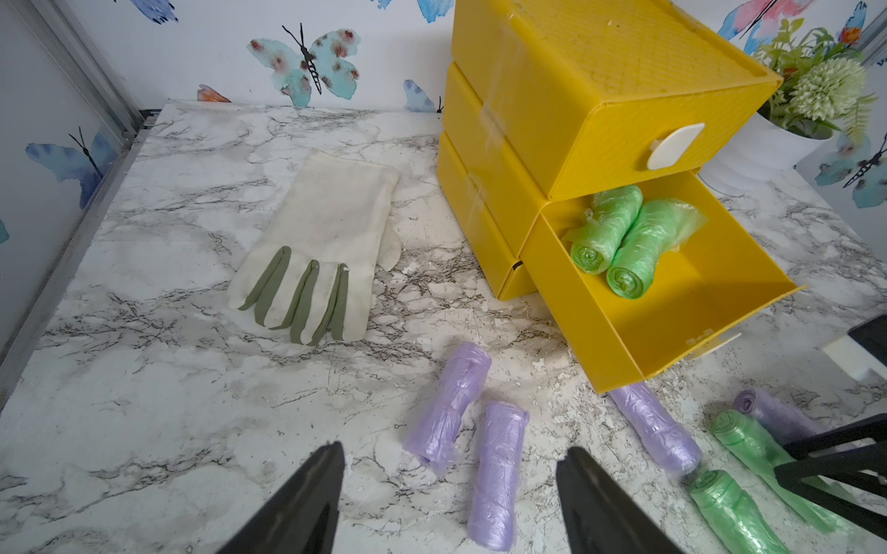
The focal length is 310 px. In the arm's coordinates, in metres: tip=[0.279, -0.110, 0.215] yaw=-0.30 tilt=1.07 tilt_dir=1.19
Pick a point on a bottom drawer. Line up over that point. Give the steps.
Bottom drawer: pixel (716, 281)
Spot straight below the gripper: (411, 489)
Error right in the picture ≈ 0.291 m
Error up in the picture ≈ 0.165 m
Picture right, in the arm's axes = (cos(yaw), sin(yaw)) = (cos(-0.30), sin(-0.30)) = (0.955, -0.296)
Picture up, in the arm's axes = (-sin(yaw), cos(yaw)) = (0.296, 0.955)
Move = error right × picture right + error up × picture up = 0.291 × (0.955, -0.296) + 0.165 × (0.296, 0.955) = (0.327, 0.071) m
Goal = tip + move = (0.279, -0.110) + (0.327, 0.071) = (0.606, -0.039) m
Distance to move = √(0.327² + 0.071²) = 0.335 m
Already lined up (within 0.02 m)? 0.335 ≥ 0.02, so no
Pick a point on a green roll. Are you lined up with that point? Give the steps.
Green roll: pixel (670, 220)
Spot straight below the gripper: (411, 489)
Error right in the picture ≈ 0.226 m
Error up in the picture ≈ 0.201 m
Picture right, in the arm's axes = (cos(yaw), sin(yaw)) = (cos(-0.30), sin(-0.30)) = (0.955, -0.296)
Picture up, in the arm's axes = (-sin(yaw), cos(yaw)) = (0.296, 0.955)
Move = error right × picture right + error up × picture up = 0.226 × (0.955, -0.296) + 0.201 × (0.296, 0.955) = (0.275, 0.125) m
Goal = tip + move = (0.279, -0.110) + (0.275, 0.125) = (0.554, 0.015) m
Distance to move = √(0.275² + 0.125²) = 0.302 m
Lined up (within 0.02 m)? 0.302 ≥ 0.02, so no
